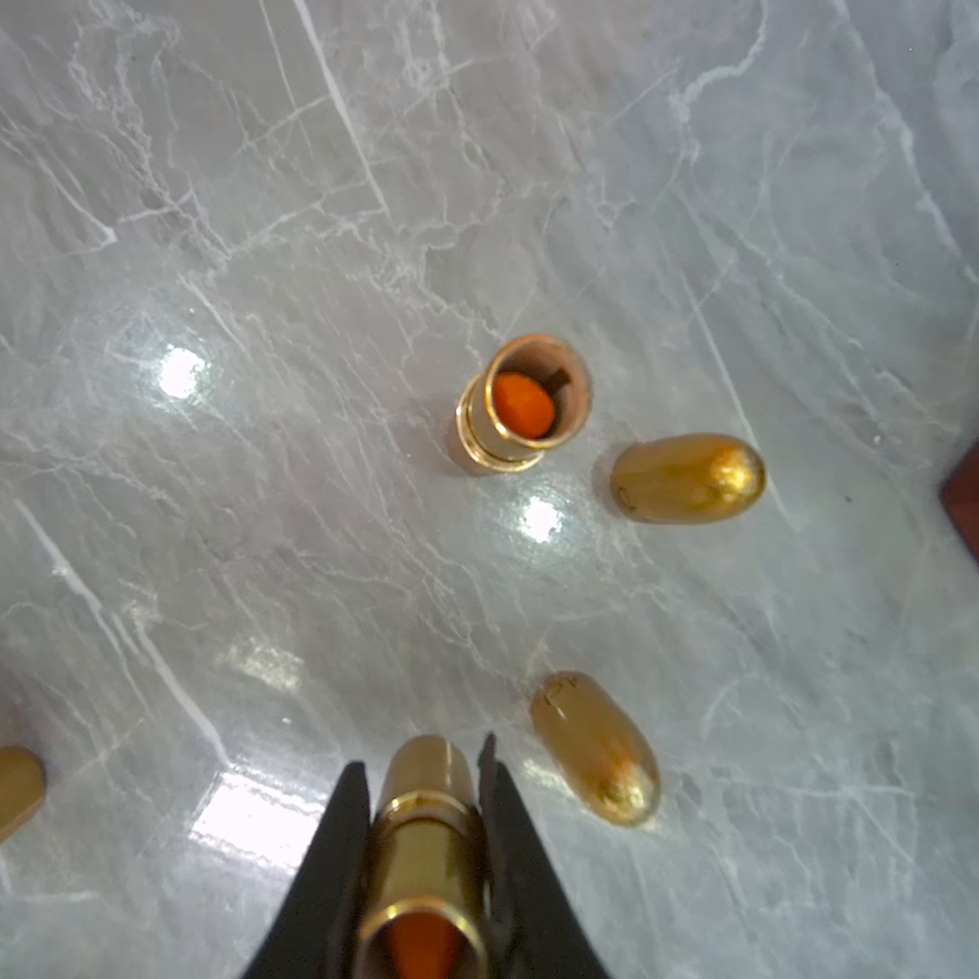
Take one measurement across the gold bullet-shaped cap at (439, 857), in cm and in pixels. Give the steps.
Physical size ≈ 1.5 cm
Edges: (370, 857), (483, 857)
Size in the image = 483 − 370 = 113 px
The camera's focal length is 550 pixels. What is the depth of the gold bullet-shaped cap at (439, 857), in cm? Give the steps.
Depth = focal length × physical size / size in the image = 550 × 1.5 / 113 = 7.3 cm
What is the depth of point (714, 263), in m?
0.144
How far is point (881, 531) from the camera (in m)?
0.142
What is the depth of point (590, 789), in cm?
10.5
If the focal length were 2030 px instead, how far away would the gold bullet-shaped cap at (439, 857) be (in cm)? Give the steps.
Depth = focal length × physical size / size in the image = 2030 × 1.5 / 113 = 26.9 cm
